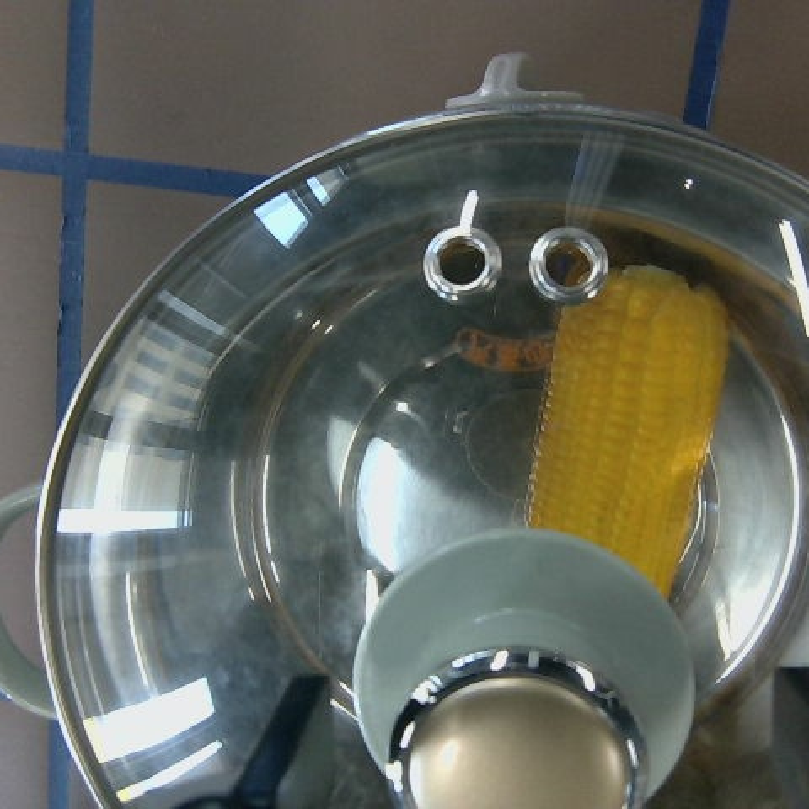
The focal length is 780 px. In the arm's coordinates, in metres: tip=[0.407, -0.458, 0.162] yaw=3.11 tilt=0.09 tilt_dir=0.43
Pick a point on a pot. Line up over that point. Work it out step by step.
Pot: pixel (304, 412)
Where the gripper would land: (548, 692)
Offset right in the picture ≈ -0.077 m
Offset up in the picture ≈ 0.046 m
Picture right, in the arm's axes = (cos(yaw), sin(yaw)) = (cos(3.11), sin(3.11)) = (-1.000, 0.032)
Picture up, in the arm's axes = (-sin(yaw), cos(yaw)) = (-0.032, -1.000)
Move = offset right × picture right + offset up × picture up = -0.077 × (-1.000, 0.032) + 0.046 × (-0.032, -1.000) = (0.076, -0.048) m
New position = tip + move = (0.407, -0.458) + (0.076, -0.048) = (0.483, -0.506) m
Distance to move = √(0.076² + (-0.048)²) = 0.090 m
Lined up before moving (within 0.02 m)? 0.090 ≥ 0.02, so no
